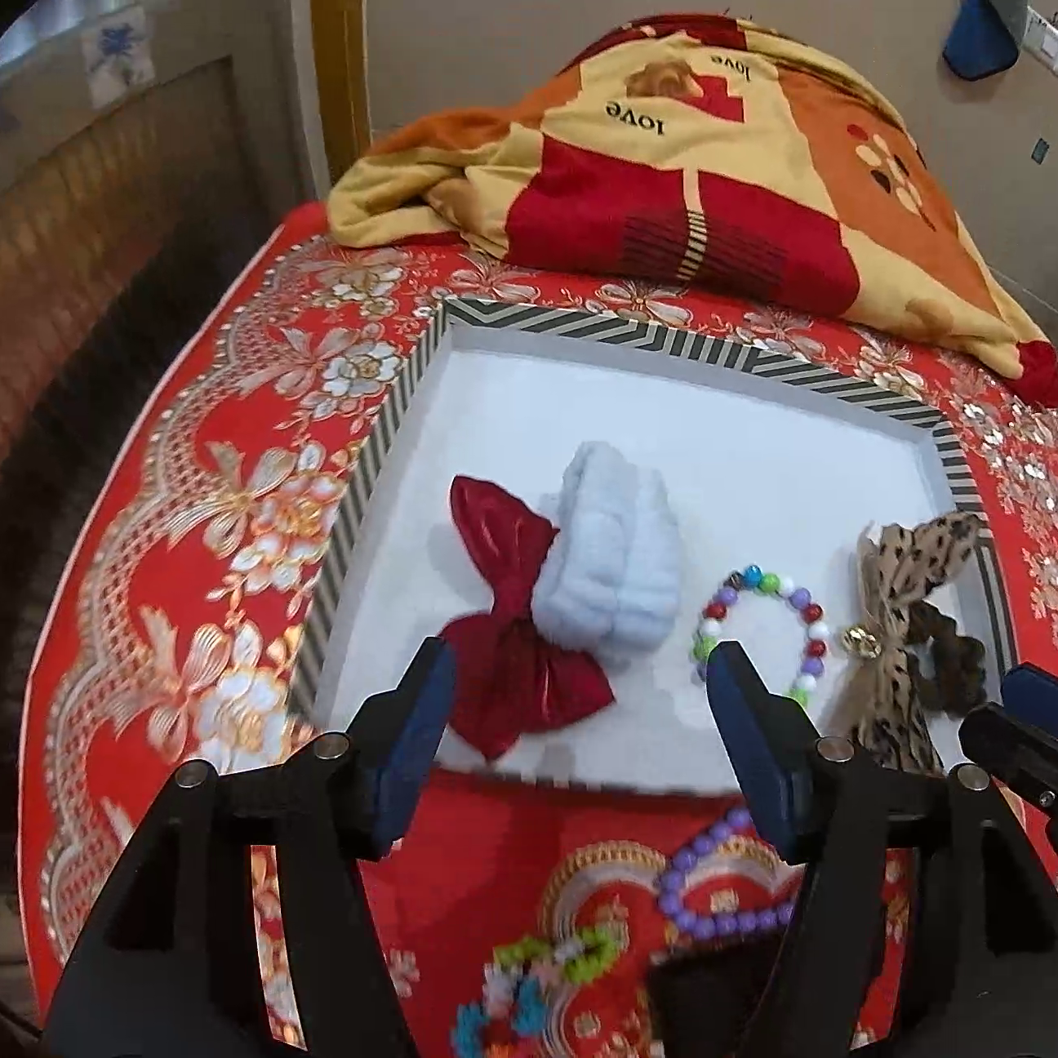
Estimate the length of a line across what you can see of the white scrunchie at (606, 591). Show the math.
Actual size ≈ 7.4 cm
Edges: (592, 651), (640, 469)
Size in pixels = √((640 - 592)² + (651 - 469)²) = 188 px
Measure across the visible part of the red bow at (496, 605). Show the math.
Actual size ≈ 10.2 cm
Edges: (454, 480), (539, 731)
Size in pixels = √((539 - 454)² + (731 - 480)²) = 265 px
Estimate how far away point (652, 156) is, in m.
0.332
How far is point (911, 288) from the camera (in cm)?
32.7
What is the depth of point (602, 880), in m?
0.158
